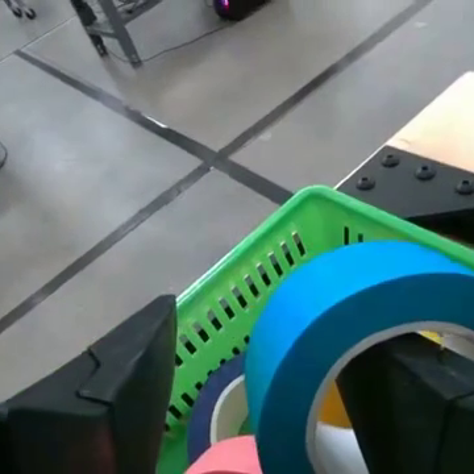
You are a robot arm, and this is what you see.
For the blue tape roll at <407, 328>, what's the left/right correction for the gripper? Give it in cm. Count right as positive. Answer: 2.4
